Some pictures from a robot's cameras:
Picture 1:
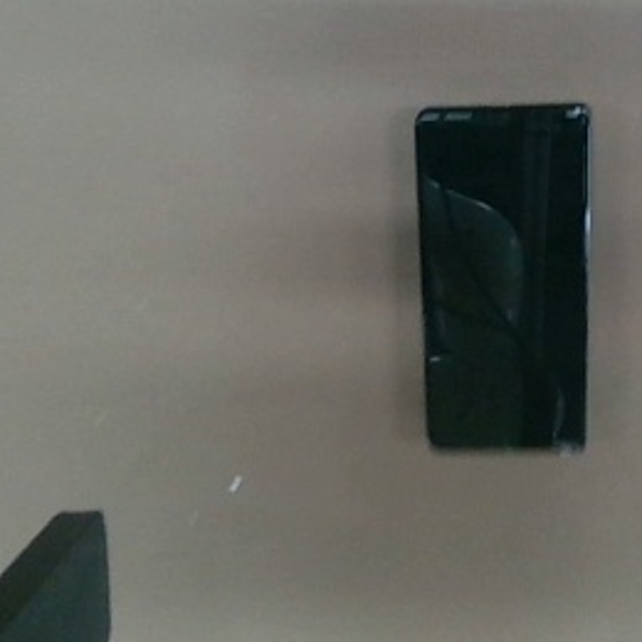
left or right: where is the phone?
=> Right.
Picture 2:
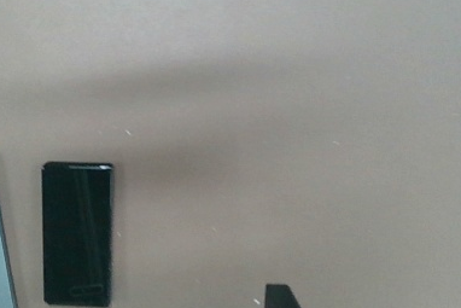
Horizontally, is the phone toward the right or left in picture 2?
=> Left.
